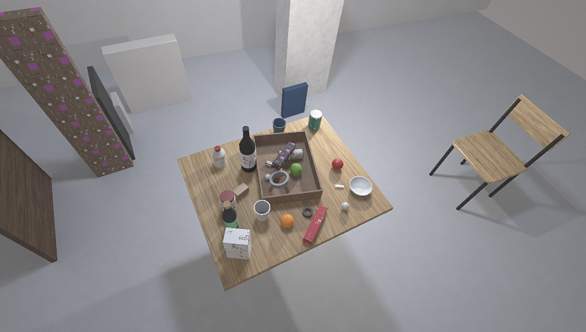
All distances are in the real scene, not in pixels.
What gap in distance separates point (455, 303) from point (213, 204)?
1.858 meters

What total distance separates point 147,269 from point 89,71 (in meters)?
1.506

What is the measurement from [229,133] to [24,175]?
1.544 meters

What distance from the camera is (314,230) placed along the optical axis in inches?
54.04

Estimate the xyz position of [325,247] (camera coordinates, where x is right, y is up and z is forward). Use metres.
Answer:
(0.247, -0.629, 2.292)

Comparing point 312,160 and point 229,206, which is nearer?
point 229,206

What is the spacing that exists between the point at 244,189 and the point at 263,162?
214 mm

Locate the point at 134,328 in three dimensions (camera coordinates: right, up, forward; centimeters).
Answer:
(-100.3, -102.9, 188.7)

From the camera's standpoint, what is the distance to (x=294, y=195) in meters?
1.442

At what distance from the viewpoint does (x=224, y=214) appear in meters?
1.245

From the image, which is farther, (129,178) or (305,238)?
(129,178)

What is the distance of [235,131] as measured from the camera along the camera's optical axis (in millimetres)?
2916

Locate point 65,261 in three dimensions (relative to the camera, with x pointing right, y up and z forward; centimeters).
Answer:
(-159.8, -66.7, 209.5)

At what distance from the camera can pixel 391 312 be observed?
6.740 ft

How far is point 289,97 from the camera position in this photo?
2857 millimetres

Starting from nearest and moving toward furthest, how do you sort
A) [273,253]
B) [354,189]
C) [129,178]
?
[273,253] → [354,189] → [129,178]

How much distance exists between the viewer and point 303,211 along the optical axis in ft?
4.735

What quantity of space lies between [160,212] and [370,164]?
1862 mm

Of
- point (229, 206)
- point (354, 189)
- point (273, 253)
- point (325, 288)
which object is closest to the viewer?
point (229, 206)

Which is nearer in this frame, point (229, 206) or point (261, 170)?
point (229, 206)

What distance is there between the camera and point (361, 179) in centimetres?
158.1

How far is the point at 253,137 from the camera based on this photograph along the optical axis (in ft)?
5.328

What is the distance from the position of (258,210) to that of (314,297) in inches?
39.61
